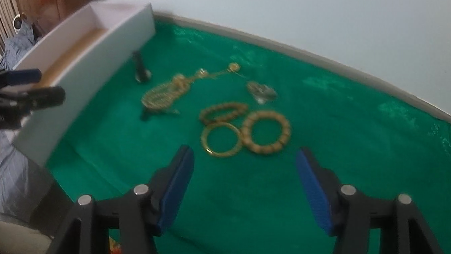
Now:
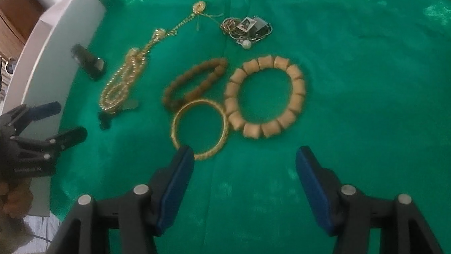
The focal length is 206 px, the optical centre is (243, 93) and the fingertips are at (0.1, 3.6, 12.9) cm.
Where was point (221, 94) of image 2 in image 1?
[240, 124]
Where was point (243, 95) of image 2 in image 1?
[253, 128]
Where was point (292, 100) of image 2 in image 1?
[281, 137]
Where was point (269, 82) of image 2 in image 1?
[270, 125]
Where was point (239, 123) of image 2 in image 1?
[248, 142]
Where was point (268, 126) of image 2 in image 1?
[266, 148]
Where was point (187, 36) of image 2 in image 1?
[223, 83]
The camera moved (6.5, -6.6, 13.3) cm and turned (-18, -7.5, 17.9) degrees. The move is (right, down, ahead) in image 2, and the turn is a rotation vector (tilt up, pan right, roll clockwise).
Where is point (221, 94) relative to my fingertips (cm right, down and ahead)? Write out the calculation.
Same point in image 1: (240, 124)
Lens distortion: small
With the camera's turn undone = (240, 124) rotated by (18, 7.5, -17.9) degrees = (267, 55)
Shift in x = 267 - 221 = 46 px
Pixels from centre = 267 - 243 = 24 px
Depth = (focal length * move right - pixels from centre * move ahead) / shift = (206 * 6.5 - 24 * 13.3) / 46 = (1339 - 319.2) / 46 = 1019.8 / 46 = 22.2 cm
Right of the camera = (x - centre x) * depth / focal length = (221 - 243) * 22.2 / 206 = -2.4 cm
Down from the camera = (y - centre y) * depth / focal length = (94 - 93) * 22.2 / 206 = 0.1 cm
Offset = (right, down, depth) - fingertips = (-2.4, 0.1, 22.2) - (0.1, 3.6, 12.9) = (-2.5, -3.5, 9.3) cm
If I closed now, would that point be between the fingertips? no
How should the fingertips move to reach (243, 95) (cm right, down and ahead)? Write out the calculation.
Same point in image 1: (253, 128)
Lens distortion: small
With the camera's turn undone = (253, 128) rotated by (18, 7.5, -17.9) degrees = (280, 55)
Shift in y = 55 - 95 = -40 px
Pixels from centre = 55 - 93 = -38 px
Depth = (focal length * move down - pixels from centre * move ahead) / shift = (206 * (-6.6) - (-38) * 13.3) / (-40) = (-1359.6 - (-505.4)) / (-40) = -854.2 / (-40) = 21.4 cm
Right of the camera = (x - centre x) * depth / focal length = (243 - 243) * 21.4 / 206 = 0.0 cm
Down from the camera = (y - centre y) * depth / focal length = (95 - 93) * 21.4 / 206 = 0.2 cm
Offset = (right, down, depth) - fingertips = (0.0, 0.2, 21.4) - (0.1, 3.6, 12.9) = (-0.1, -3.4, 8.5) cm
If I closed now, would that point be between the fingertips? no
